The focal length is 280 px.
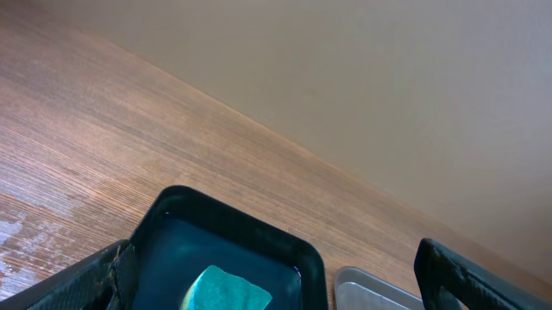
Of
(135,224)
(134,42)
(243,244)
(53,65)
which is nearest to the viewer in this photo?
(135,224)

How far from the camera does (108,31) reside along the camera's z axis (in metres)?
0.56

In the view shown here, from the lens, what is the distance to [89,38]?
531 mm

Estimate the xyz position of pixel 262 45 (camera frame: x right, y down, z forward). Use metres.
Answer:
(-0.026, -0.214, 0.540)

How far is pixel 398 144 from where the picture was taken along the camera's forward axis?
61.4 cm

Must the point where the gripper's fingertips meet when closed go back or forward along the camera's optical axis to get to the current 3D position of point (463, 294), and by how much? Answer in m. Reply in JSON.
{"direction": "back", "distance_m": 0.025}

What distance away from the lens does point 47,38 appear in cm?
45.8

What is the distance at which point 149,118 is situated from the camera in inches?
16.83

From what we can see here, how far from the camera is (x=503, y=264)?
70.0cm

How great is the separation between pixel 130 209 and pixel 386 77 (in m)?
0.49

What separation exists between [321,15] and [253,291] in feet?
1.53

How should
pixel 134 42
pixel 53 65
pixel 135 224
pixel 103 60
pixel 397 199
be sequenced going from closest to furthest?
pixel 135 224 < pixel 53 65 < pixel 103 60 < pixel 134 42 < pixel 397 199

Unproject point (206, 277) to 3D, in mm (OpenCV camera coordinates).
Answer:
(-58, 101, 230)

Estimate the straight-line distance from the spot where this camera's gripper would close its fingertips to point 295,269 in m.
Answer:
0.25

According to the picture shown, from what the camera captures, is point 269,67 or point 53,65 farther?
point 269,67

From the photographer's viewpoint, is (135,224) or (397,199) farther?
(397,199)

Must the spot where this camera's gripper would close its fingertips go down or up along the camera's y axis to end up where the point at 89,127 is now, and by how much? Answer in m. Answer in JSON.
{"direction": "up", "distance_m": 0.069}

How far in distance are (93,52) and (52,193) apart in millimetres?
351

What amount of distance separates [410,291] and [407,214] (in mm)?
256

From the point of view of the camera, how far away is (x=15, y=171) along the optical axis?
255mm

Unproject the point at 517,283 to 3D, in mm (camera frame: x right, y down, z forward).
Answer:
(566, 301, 651)

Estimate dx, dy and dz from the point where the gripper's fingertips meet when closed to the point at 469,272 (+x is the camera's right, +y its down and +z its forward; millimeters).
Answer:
(49, -5, -27)

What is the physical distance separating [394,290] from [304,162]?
0.940 ft

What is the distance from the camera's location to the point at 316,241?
39.9 cm

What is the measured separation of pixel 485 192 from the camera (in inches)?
25.74

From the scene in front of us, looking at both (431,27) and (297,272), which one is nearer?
(297,272)

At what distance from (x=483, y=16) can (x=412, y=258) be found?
1.445 feet
